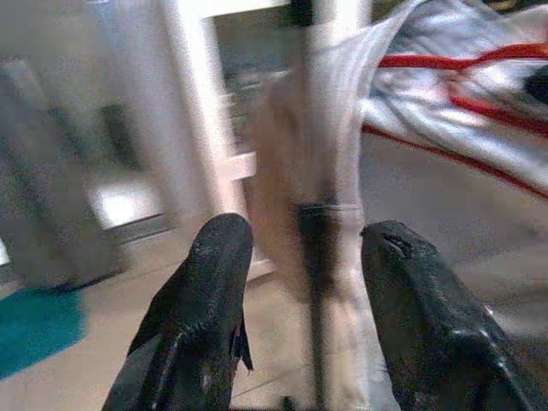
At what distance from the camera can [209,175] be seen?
87.4 cm

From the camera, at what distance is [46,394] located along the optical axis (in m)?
0.866

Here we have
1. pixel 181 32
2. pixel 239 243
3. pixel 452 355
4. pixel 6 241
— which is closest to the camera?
pixel 452 355

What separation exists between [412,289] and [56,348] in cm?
115.7

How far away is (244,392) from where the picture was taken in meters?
0.860

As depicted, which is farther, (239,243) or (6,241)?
(6,241)

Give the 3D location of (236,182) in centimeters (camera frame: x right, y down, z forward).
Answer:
(-10.3, -5.9, 89.4)

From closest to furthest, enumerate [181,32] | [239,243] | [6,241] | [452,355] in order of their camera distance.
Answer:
[452,355] → [239,243] → [181,32] → [6,241]

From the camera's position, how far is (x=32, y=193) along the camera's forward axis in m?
0.911

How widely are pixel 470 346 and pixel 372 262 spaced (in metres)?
0.034

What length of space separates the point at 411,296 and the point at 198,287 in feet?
0.134

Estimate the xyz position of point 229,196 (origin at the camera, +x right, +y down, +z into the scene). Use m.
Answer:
(-0.122, -0.024, 0.907)

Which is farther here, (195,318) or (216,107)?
(216,107)

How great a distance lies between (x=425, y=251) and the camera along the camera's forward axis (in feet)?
0.246

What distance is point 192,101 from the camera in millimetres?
759

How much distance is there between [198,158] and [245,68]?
25.1 cm

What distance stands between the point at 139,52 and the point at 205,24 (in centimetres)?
32.9

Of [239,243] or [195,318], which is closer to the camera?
[195,318]

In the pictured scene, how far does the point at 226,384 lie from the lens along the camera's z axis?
66mm

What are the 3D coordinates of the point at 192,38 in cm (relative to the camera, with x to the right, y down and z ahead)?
(-16.6, -32.7, 68.1)

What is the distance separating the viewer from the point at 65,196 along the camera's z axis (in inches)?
37.17

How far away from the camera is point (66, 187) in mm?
936

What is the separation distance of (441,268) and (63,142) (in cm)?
104.6
